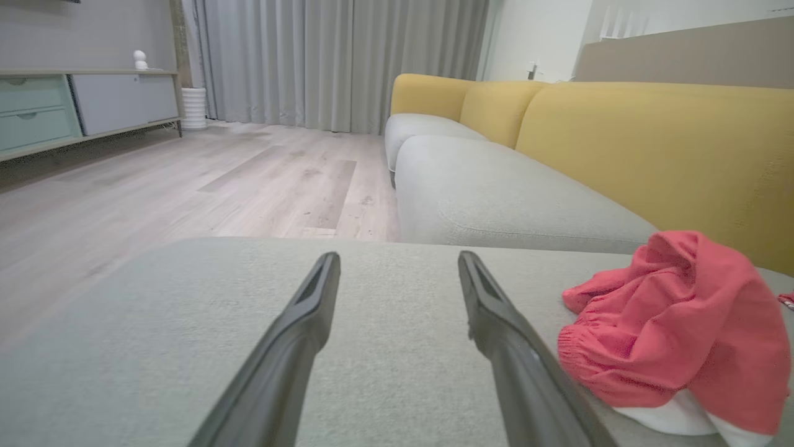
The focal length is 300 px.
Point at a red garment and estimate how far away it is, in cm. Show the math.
Position in the image: (677, 329)
Edges: (664, 403), (695, 232)
Apparent span = sqrt((695 - 664)**2 + (403 - 232)**2) = 174 px
Real span ~ 12.2 cm
Depth = focal length * real span / apparent span = 300 * 12.2 / 174 = 21.0 cm
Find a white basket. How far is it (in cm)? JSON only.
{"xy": [194, 95], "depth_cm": 261.2}
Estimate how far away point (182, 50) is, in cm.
253.8
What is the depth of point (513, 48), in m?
2.469
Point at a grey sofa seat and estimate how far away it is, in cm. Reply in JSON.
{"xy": [484, 197], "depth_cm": 69.3}
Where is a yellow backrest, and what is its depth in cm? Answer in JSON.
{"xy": [679, 148], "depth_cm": 71.1}
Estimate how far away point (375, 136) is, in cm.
339.9
